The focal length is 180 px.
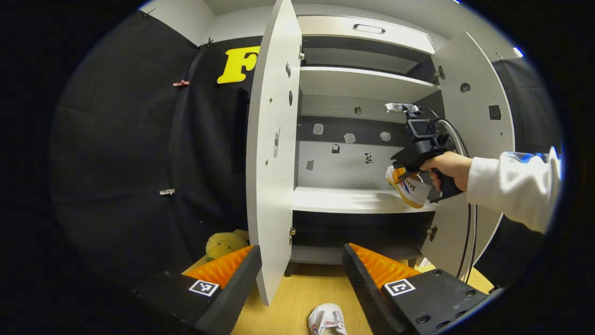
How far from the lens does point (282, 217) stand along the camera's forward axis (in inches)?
14.19

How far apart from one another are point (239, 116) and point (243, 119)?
0.034m

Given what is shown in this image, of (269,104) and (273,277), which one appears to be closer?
(269,104)

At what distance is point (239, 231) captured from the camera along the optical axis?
0.889 m

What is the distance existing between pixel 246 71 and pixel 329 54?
0.506 meters

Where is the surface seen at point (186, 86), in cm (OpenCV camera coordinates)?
(-67.2, -55.1, 76.9)

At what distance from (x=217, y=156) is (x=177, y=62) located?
732 mm

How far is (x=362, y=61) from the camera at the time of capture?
56.8 centimetres

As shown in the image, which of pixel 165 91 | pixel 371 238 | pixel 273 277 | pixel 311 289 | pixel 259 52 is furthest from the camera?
pixel 165 91

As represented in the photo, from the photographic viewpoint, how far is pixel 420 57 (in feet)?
1.259

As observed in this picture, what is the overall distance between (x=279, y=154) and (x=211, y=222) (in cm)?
88.7

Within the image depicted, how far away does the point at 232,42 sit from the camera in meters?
0.789

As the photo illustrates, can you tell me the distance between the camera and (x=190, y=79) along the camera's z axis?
779 mm

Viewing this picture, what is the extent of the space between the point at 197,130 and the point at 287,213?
0.775m

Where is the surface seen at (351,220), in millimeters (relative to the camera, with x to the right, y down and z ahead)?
(238, 263, 699)

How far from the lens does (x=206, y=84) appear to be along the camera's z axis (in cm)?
80.7

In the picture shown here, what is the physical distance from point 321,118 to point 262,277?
0.671m

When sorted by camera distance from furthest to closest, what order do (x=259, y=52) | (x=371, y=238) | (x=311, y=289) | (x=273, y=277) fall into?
(x=371, y=238)
(x=311, y=289)
(x=273, y=277)
(x=259, y=52)

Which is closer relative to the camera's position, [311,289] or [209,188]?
[311,289]

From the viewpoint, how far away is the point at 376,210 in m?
0.435

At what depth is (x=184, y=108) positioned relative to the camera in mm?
785

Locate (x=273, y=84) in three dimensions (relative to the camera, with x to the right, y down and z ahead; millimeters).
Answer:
(-36, -139, 226)
